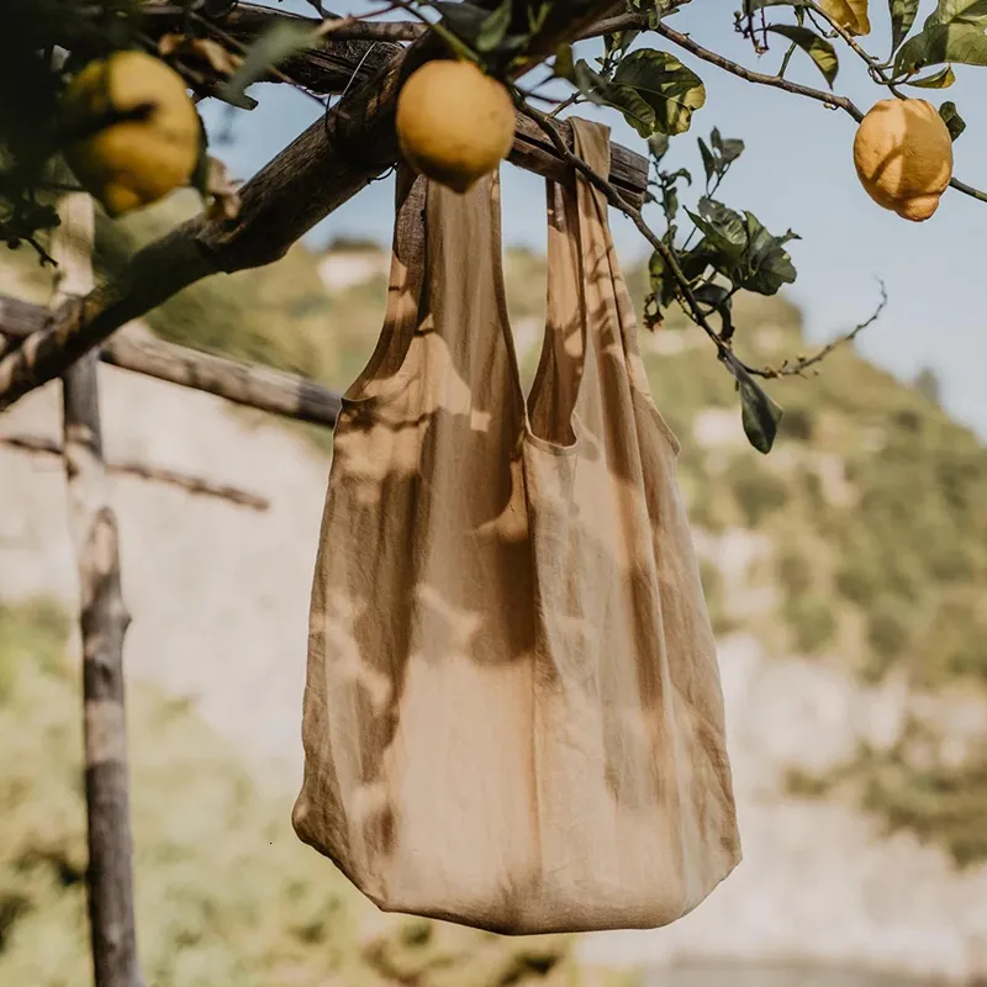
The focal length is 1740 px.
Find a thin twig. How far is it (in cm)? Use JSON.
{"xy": [673, 262], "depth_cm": 150.1}
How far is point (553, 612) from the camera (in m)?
1.416
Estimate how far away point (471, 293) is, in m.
1.504
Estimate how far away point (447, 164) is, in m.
0.982
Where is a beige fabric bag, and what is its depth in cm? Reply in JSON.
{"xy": [510, 602], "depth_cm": 146.9}
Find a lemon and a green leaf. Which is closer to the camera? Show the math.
Lemon: at (135, 140), depth ≈ 95.0 cm
Green leaf: at (647, 91), depth ≈ 127.4 cm
Depths: 95.0 < 127.4
Closer: lemon
